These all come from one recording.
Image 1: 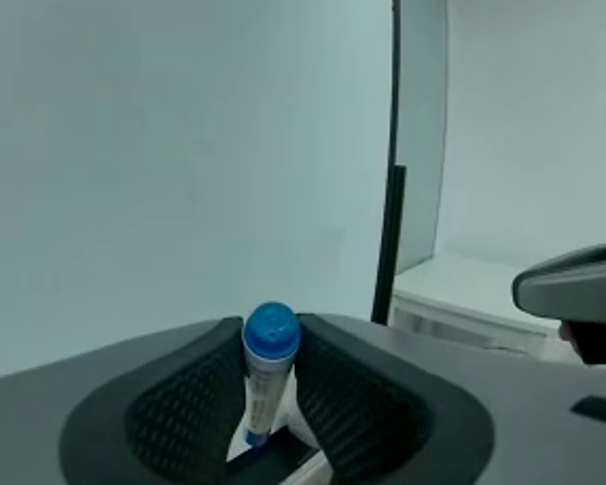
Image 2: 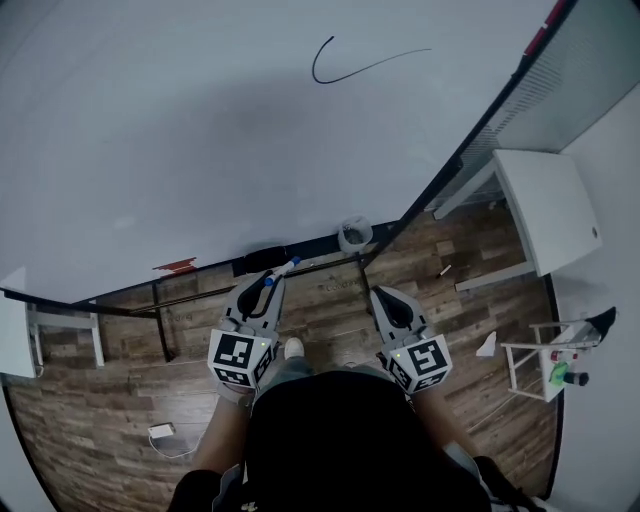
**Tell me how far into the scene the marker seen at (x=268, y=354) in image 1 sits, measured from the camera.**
approx. 0.09 metres

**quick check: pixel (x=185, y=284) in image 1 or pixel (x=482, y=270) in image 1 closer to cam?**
pixel (x=185, y=284) in image 1

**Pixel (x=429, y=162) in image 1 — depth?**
approx. 1.44 metres

